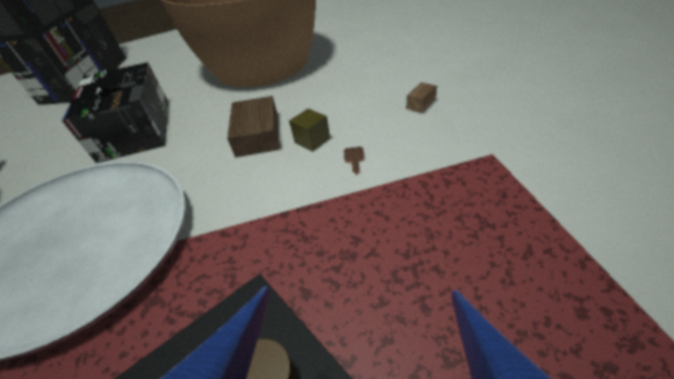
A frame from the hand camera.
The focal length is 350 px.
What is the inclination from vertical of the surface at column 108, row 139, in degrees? approx. 0 deg
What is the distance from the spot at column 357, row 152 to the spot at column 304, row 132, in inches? approx. 2.3 in
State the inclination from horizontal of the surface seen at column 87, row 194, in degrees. approx. 0 deg
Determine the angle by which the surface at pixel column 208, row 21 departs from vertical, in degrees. approx. 5 deg
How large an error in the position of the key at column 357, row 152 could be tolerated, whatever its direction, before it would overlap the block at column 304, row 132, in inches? approx. 1.1 in
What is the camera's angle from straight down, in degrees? approx. 47 deg
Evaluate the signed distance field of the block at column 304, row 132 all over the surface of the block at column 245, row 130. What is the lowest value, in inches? approx. 0.7 in
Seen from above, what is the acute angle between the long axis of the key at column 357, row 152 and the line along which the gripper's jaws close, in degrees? approx. 85 deg
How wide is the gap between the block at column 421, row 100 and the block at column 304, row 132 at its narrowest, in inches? approx. 4.0 in
